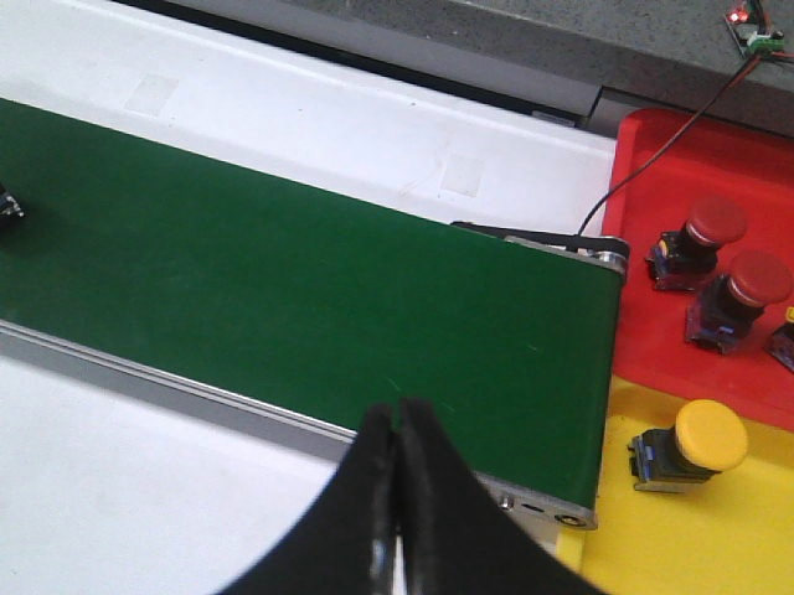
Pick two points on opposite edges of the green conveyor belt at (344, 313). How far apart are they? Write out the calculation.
Real size ~ 35.4 cm
Edges: (26, 219), (607, 391)
Size in the image = sqrt((607 - 26)**2 + (391 - 219)**2) = 606 px
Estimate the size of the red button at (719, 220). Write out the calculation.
Real size ~ 3.6 cm
Edges: (689, 217), (746, 223)
Size in the image = sqrt((746 - 689)**2 + (223 - 217)**2) = 57 px
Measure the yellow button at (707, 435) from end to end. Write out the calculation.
Real size ~ 3.6 cm
Edges: (675, 435), (746, 435)
Size in the image = 746 - 675 = 71 px
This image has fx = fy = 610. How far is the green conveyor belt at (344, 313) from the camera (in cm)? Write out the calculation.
Depth = focal length * real size / size in the image = 610 * 35.4 / 606 = 35.6 cm
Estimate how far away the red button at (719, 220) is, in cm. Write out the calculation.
Depth = focal length * real size / size in the image = 610 * 3.6 / 57 = 38.5 cm
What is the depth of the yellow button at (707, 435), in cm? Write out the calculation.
Depth = focal length * real size / size in the image = 610 * 3.6 / 71 = 30.9 cm
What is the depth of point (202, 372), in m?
0.329
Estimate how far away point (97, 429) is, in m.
0.380
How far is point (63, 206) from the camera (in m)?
0.378
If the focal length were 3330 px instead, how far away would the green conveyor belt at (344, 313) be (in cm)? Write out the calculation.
Depth = focal length * real size / size in the image = 3330 * 35.4 / 606 = 194.5 cm
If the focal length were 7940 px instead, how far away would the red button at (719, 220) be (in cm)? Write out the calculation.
Depth = focal length * real size / size in the image = 7940 * 3.6 / 57 = 501.5 cm
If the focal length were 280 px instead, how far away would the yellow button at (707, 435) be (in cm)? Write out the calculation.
Depth = focal length * real size / size in the image = 280 * 3.6 / 71 = 14.2 cm
